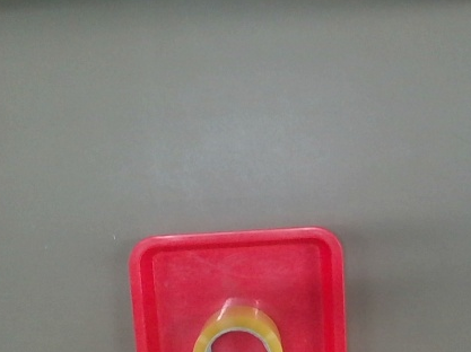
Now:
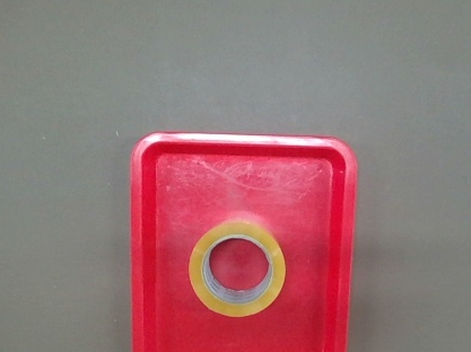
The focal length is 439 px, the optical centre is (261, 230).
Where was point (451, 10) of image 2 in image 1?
[416, 97]
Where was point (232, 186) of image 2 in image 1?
[226, 277]
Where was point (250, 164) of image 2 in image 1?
[242, 255]
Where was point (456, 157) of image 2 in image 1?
[436, 231]
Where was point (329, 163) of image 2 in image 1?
[316, 247]
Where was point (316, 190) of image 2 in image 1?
[306, 273]
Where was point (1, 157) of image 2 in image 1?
[7, 268]
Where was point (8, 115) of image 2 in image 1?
[11, 229]
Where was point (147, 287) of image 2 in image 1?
out of view
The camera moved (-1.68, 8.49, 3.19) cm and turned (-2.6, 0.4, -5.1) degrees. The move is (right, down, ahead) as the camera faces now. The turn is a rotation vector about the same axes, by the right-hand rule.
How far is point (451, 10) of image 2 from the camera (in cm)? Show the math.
Match in image 1: (416, 97)
Lens distortion: small
With the camera's turn undone = (416, 97) rotated by (2.6, -0.4, 5.1) degrees = (427, 90)
Disparity in y = 90 - 10 = 80 px
Pixels from centre = 90 - 230 = -140 px
Depth = (focal length * move down - pixels from centre * move ahead) / disparity = (439 * 8.49 - (-140) * 3.19) / 80 = (3727.11 - (-446.6)) / 80 = 4173.71 / 80 = 52.2 cm
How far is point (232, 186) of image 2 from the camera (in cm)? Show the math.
Match in image 1: (226, 277)
Lens distortion: small
With the camera's turn undone = (226, 277) rotated by (2.6, -0.4, 5.1) degrees = (220, 254)
Disparity in y = 254 - 186 = 68 px
Pixels from centre = 254 - 230 = 24 px
Depth = (focal length * move down - pixels from centre * move ahead) / disparity = (439 * 8.49 - 24 * 3.19) / 68 = (3727.11 - 76.56) / 68 = 3650.55 / 68 = 53.7 cm
